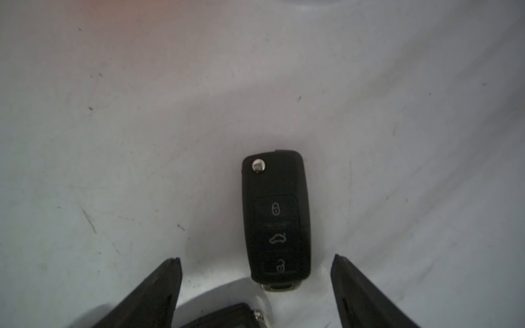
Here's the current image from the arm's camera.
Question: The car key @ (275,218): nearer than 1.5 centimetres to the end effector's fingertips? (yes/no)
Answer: no

